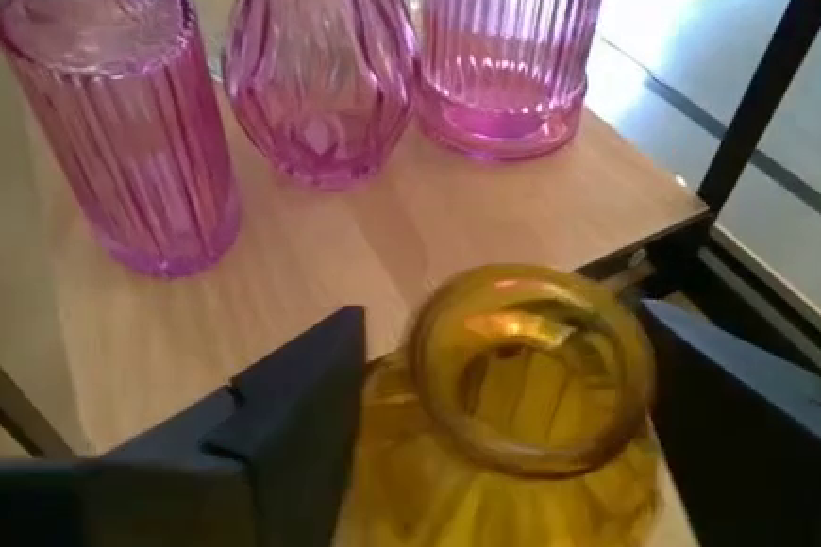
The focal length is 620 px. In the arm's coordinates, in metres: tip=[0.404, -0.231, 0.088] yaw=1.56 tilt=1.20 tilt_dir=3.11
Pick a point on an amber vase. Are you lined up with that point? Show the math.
Amber vase: at (495, 434)
Going straight down, the gripper lands at: (504, 328)
Offset right in the image ≈ -0.003 m
Offset up in the image ≈ -0.022 m
Image right, in the arm's axes = (cos(yaw), sin(yaw)) = (cos(1.56), sin(1.56)) = (0.011, 1.000)
Image up, in the arm's axes = (-sin(yaw), cos(yaw)) = (-1.000, 0.011)
Move = offset right × image right + offset up × image up = -0.003 × (0.011, 1.000) + (-0.022) × (-1.000, 0.011) = (0.022, -0.003) m
New position = tip + move = (0.404, -0.231) + (0.022, -0.003) = (0.426, -0.234) m
Distance to move = √(0.022² + (-0.003)²) = 0.022 m
Lined up (within 0.02 m)? 0.022 ≥ 0.02, so no
